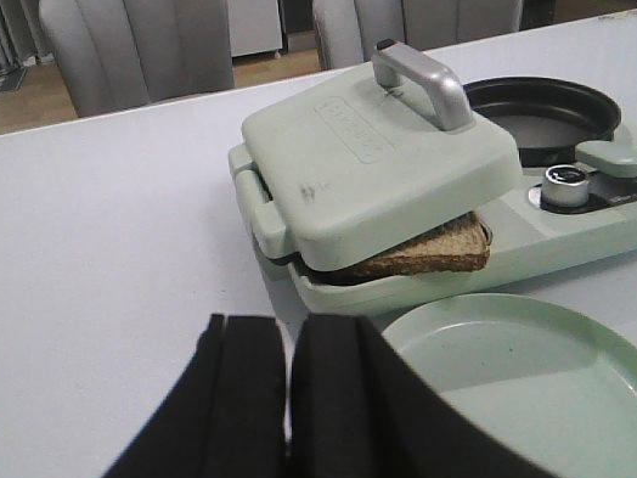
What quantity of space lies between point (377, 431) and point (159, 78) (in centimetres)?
173.7

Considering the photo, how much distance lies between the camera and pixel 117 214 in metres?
0.625

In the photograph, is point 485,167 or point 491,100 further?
point 491,100

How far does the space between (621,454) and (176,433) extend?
343 mm

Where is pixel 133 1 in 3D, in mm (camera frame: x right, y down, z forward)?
(-502, -642, 1584)

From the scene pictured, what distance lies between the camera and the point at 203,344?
0.333 feet

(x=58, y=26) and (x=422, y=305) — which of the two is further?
(x=58, y=26)

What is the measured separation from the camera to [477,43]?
3.179ft

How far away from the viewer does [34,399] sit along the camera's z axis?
42.3 centimetres

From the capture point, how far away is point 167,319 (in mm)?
481

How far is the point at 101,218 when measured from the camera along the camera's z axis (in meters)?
0.621

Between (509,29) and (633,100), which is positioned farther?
(509,29)

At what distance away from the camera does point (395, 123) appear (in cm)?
46.5

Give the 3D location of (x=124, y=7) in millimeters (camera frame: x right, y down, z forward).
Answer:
(-526, -627, 1587)

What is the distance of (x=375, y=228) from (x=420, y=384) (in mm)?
301

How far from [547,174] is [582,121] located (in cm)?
15.1

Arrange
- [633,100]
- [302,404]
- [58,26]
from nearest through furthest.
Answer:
[302,404], [633,100], [58,26]

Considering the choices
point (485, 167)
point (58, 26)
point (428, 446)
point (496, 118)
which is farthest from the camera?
point (58, 26)

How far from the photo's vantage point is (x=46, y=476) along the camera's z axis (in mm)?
372

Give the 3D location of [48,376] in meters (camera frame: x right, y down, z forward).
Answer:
(-0.200, 0.101, 0.441)

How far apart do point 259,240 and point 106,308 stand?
6.41 inches

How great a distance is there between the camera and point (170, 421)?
80 mm

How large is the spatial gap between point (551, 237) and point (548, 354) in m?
0.081
